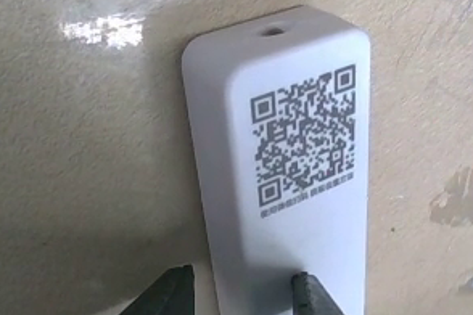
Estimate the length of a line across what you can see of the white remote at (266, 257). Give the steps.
True size ~ 3.8 cm
Edges: (213, 266), (366, 243)
Size in pixels = sqrt((366 - 213)**2 + (266 - 243)**2) = 155 px
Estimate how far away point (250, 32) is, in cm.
12.3
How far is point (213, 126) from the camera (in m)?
0.120
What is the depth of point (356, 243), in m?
0.154
